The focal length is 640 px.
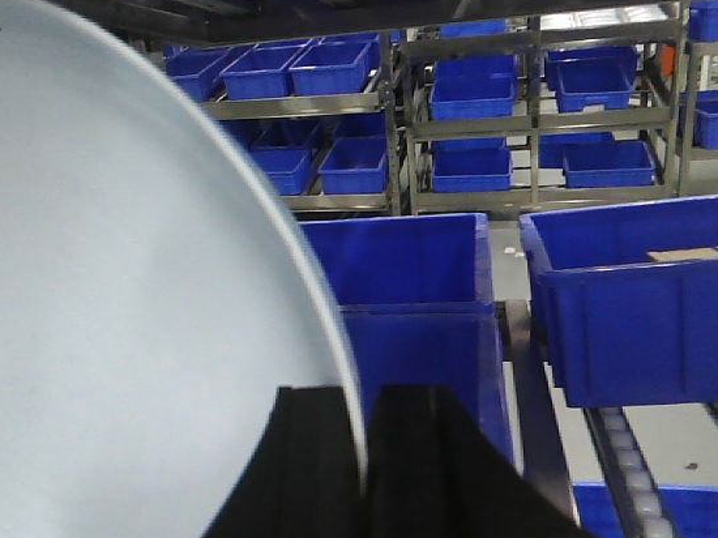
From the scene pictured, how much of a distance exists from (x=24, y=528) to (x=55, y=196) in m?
0.083

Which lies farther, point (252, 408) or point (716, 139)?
point (716, 139)

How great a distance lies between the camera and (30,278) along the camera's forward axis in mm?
147

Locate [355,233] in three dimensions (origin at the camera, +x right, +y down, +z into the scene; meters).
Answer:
(-0.005, -0.060, 1.068)

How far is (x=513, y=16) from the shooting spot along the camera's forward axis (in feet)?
2.856

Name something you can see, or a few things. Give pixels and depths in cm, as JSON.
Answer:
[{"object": "large pale plate", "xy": [98, 316], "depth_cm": 14.7}]

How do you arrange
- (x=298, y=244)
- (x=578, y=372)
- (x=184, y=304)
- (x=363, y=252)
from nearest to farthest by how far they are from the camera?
1. (x=298, y=244)
2. (x=184, y=304)
3. (x=578, y=372)
4. (x=363, y=252)

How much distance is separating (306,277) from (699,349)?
704 mm

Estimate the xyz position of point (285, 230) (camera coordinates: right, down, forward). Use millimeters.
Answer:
(-13, -7, 117)

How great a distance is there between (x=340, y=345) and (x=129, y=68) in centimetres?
6.4

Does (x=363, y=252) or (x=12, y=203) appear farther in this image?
(x=363, y=252)

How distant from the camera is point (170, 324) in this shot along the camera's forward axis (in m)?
0.142

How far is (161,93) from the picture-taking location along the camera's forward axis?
11.8 centimetres

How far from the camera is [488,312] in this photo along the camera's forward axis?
0.608 metres

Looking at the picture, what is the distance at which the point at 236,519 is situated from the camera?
0.274 feet

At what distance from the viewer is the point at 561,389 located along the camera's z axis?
79.2 centimetres

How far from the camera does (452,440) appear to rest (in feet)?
0.329

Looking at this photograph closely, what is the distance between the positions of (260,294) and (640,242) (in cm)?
98.3
